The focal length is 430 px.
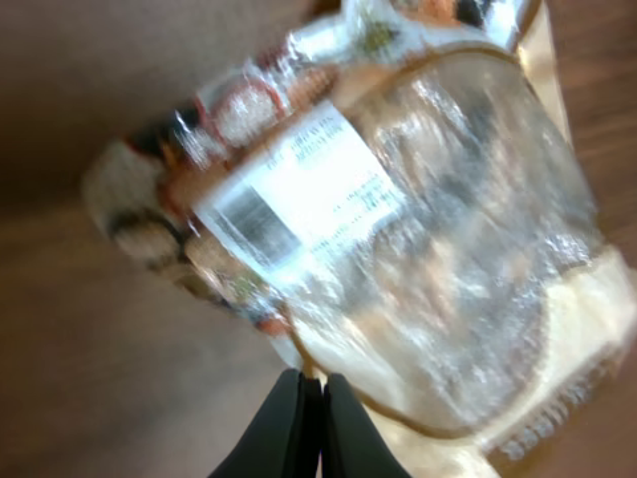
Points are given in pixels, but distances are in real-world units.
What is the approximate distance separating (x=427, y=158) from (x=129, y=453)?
0.142 meters

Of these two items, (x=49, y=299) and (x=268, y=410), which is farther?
(x=49, y=299)

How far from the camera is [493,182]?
0.420 ft

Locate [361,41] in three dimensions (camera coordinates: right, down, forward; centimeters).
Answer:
(1.2, -5.3, 11.6)

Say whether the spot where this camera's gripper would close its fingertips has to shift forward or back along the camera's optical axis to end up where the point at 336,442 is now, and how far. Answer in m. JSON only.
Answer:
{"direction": "back", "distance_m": 0.032}

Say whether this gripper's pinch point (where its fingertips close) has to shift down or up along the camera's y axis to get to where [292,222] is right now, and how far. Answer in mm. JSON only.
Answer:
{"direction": "up", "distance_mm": 38}

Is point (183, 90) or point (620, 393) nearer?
point (183, 90)

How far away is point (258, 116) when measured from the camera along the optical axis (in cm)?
11.6

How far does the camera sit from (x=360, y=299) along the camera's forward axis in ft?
0.435

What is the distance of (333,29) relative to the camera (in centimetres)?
11.6

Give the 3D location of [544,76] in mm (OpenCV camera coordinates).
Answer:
(90, -65, 172)

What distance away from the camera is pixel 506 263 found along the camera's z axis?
0.137 m

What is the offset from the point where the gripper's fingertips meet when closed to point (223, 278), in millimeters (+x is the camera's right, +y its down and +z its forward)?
(-25, -23, 29)

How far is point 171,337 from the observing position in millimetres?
145

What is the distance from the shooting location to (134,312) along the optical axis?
13.8 centimetres

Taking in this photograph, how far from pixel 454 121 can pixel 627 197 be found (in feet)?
0.471

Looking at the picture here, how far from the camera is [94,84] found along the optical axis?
118 millimetres

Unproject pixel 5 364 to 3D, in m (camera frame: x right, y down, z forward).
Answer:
(-0.095, 0.038, 0.128)

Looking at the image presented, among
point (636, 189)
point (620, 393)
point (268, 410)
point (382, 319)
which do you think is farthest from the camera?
point (620, 393)

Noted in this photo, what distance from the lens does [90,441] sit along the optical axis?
0.144m

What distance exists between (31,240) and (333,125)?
92mm

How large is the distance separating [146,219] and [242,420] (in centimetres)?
8.5

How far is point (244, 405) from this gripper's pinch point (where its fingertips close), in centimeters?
7.8

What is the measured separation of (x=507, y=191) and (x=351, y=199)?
0.163 feet

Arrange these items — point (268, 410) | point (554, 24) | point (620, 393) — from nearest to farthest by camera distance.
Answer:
point (268, 410)
point (554, 24)
point (620, 393)

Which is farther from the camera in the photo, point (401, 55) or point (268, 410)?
point (401, 55)

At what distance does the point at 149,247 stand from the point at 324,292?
0.185 ft
